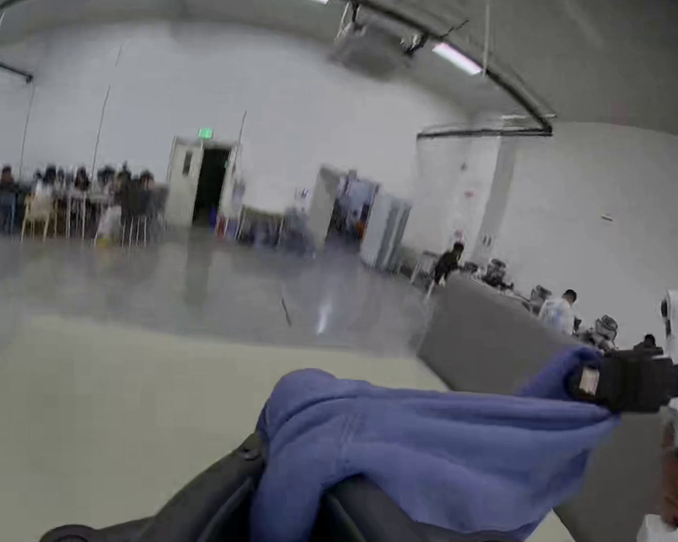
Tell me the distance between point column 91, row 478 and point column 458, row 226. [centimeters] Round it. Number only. 889
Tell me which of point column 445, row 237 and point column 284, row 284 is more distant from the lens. point column 445, row 237
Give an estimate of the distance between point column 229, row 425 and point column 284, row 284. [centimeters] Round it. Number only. 322
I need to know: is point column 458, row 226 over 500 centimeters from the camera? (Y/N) Y
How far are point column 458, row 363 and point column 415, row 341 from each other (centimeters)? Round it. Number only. 197
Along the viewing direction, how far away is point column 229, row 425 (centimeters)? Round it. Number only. 68
